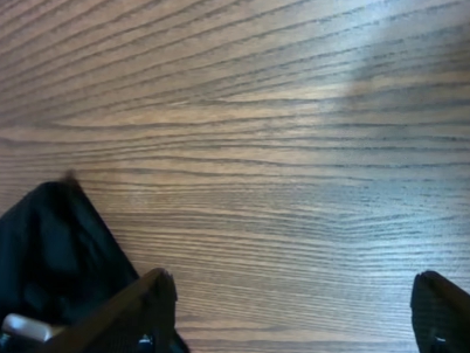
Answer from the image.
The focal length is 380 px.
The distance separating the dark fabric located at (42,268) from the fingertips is 10 in.
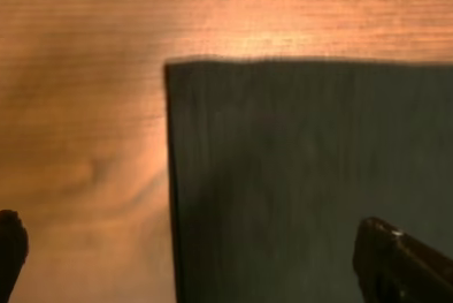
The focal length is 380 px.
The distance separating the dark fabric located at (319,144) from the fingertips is 4 in.
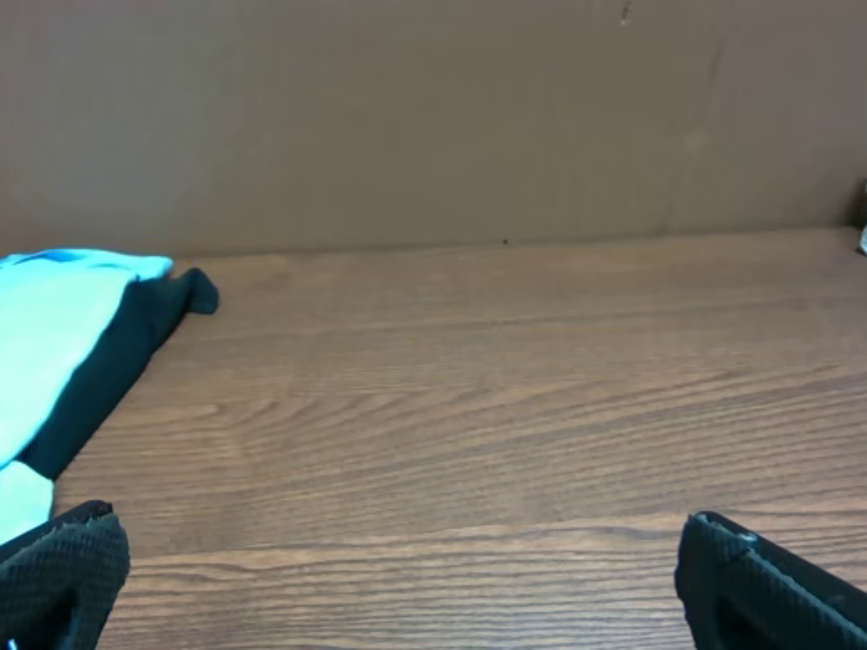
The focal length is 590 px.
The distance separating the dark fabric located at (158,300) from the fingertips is 17 in.
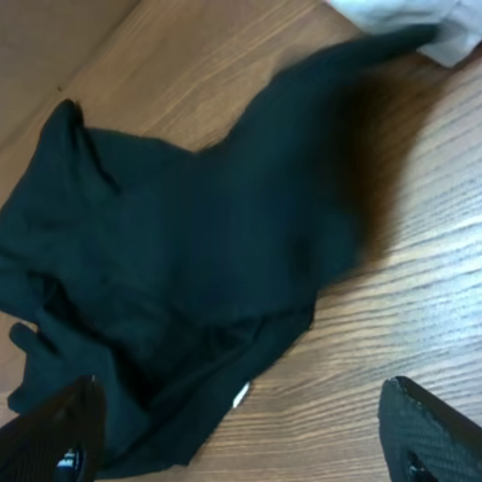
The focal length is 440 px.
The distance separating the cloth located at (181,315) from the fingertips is 12 in.
